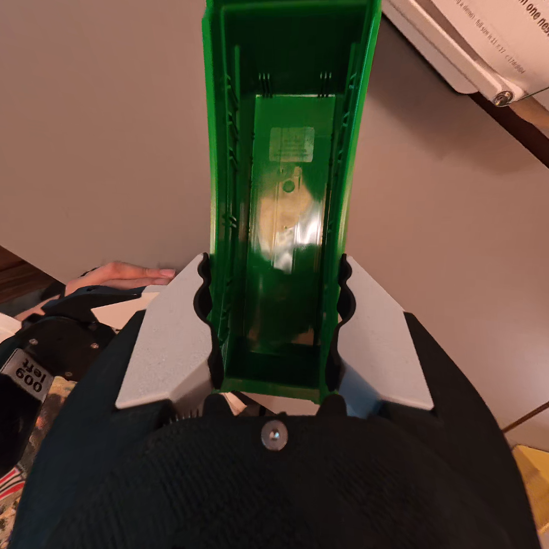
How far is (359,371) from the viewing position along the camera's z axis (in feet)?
0.219

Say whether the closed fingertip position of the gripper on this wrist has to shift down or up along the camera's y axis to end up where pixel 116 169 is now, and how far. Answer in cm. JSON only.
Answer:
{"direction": "up", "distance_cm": 14.4}

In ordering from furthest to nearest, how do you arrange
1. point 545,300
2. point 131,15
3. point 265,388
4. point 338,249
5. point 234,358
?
point 545,300 → point 131,15 → point 234,358 → point 265,388 → point 338,249

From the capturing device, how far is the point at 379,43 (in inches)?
10.67

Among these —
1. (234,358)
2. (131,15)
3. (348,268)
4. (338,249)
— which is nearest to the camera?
(348,268)

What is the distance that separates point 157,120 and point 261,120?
204 mm

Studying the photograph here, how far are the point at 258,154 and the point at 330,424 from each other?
0.698ft

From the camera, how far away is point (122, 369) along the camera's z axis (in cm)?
6.7

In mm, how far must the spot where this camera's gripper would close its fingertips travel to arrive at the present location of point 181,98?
297

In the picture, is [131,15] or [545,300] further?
[545,300]

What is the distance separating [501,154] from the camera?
11.61 inches

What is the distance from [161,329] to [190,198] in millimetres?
315

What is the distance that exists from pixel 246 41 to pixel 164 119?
0.212 m

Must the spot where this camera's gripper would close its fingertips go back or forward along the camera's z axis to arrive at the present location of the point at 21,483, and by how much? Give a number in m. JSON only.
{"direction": "forward", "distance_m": 0.149}

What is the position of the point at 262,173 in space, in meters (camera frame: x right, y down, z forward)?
(-0.011, -0.092, 0.209)

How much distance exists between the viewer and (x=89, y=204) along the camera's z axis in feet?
1.208

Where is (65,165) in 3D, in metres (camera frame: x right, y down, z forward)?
(-0.319, -0.167, 0.351)

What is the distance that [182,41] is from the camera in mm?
287

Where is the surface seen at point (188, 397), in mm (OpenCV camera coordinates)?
(-25, 35, 66)

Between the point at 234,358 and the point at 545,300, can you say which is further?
the point at 545,300

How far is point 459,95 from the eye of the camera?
11.00 inches

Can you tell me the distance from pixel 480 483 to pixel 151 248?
42.6 centimetres

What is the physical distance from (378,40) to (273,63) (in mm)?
189

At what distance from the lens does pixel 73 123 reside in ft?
1.086

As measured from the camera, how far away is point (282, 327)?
0.222 meters

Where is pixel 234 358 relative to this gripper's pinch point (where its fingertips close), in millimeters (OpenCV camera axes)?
(-36, 90, 54)
